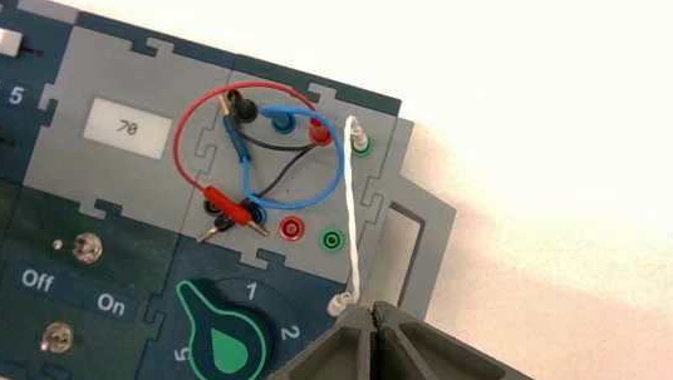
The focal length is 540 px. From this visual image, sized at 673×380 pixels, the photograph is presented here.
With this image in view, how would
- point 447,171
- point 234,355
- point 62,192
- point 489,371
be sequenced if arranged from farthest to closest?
point 447,171 → point 62,192 → point 234,355 → point 489,371

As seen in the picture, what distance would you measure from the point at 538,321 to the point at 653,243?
0.098 m

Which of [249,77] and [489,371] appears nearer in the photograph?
[489,371]

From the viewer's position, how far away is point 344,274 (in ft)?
0.983

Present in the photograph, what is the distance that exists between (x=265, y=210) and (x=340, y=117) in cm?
6.9

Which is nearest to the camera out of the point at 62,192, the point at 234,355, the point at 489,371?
the point at 489,371

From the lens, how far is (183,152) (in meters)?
0.313

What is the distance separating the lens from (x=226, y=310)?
0.916 ft

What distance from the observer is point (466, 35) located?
1.296 ft

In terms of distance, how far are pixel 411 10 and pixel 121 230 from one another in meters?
0.253

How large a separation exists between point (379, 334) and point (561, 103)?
0.322 meters

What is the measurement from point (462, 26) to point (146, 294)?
28.4 cm

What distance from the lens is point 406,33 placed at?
0.398 m

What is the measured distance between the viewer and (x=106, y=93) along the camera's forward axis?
320 mm

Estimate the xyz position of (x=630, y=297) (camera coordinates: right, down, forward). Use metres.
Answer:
(0.206, 0.076, 0.366)

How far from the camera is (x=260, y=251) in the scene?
11.93 inches

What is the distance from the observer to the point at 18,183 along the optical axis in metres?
0.315

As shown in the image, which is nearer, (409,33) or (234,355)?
(234,355)

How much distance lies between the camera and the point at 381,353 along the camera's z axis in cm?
11.8

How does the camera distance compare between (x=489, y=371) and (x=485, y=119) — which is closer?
(x=489, y=371)

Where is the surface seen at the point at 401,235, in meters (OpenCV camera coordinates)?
(0.046, 0.033, 0.380)

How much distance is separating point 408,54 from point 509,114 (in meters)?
0.084

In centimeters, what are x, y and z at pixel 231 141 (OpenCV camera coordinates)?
(-6.0, -2.8, 31.0)
